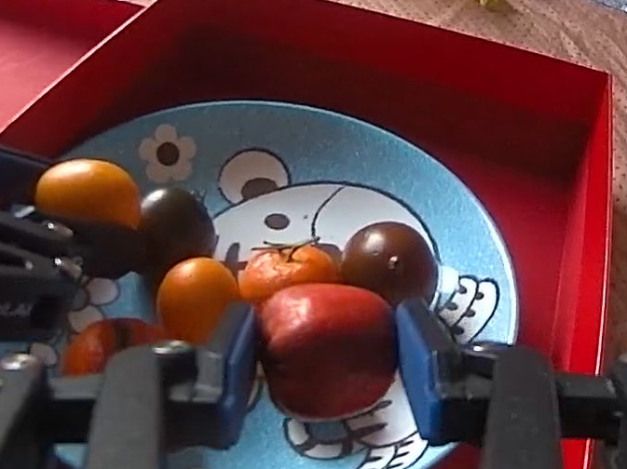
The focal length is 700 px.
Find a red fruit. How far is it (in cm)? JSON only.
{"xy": [326, 345], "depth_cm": 13.7}
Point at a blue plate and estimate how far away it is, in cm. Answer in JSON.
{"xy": [460, 220], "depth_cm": 28.8}
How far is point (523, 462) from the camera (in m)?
0.07
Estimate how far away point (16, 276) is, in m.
0.14
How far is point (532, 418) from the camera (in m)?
0.08
